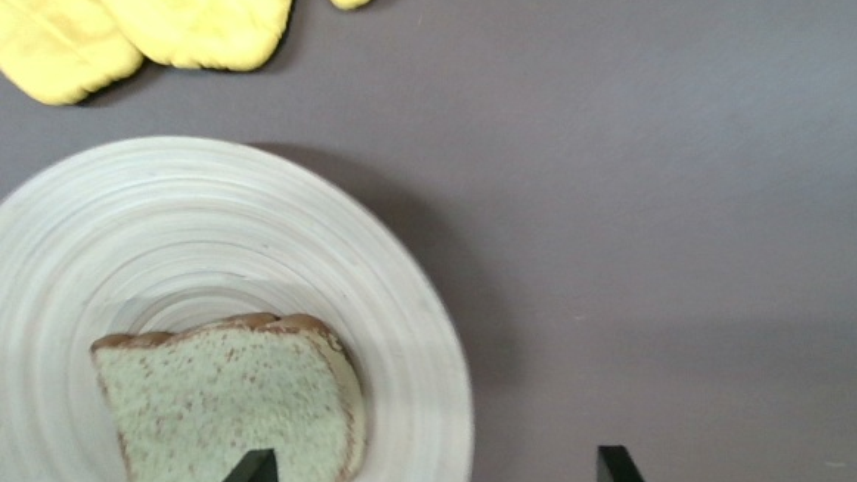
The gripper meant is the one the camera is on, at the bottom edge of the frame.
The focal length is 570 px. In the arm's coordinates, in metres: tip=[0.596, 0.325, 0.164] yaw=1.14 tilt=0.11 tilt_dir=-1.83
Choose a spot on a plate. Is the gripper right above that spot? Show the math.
Plate: pixel (145, 235)
Going straight down, the gripper lands at: (484, 319)
Error right in the picture ≈ -0.175 m
Error up in the picture ≈ 0.052 m
Picture right, in the arm's axes = (cos(yaw), sin(yaw)) = (cos(1.14), sin(1.14)) = (0.418, 0.909)
Picture up, in the arm's axes = (-sin(yaw), cos(yaw)) = (-0.909, 0.418)
Move = error right × picture right + error up × picture up = -0.175 × (0.418, 0.909) + 0.052 × (-0.909, 0.418) = (-0.120, -0.137) m
New position = tip + move = (0.596, 0.325) + (-0.120, -0.137) = (0.476, 0.188) m
Length of the move = √((-0.120)² + (-0.137)²) = 0.182 m
Lined up (within 0.02 m)? 0.182 ≥ 0.02, so no
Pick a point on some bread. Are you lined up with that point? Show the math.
Bread: pixel (214, 391)
Going straight down, the gripper lands at: (484, 319)
Error right in the picture ≈ -0.142 m
Error up in the picture ≈ -0.032 m
Picture right, in the arm's axes = (cos(yaw), sin(yaw)) = (cos(1.14), sin(1.14)) = (0.418, 0.909)
Picture up, in the arm's axes = (-sin(yaw), cos(yaw)) = (-0.909, 0.418)
Move = error right × picture right + error up × picture up = -0.142 × (0.418, 0.909) + (-0.032) × (-0.909, 0.418) = (-0.030, -0.142) m
New position = tip + move = (0.596, 0.325) + (-0.030, -0.142) = (0.566, 0.183) m
Length of the move = √((-0.030)² + (-0.142)²) = 0.145 m
Lined up (within 0.02 m)? 0.145 ≥ 0.02, so no
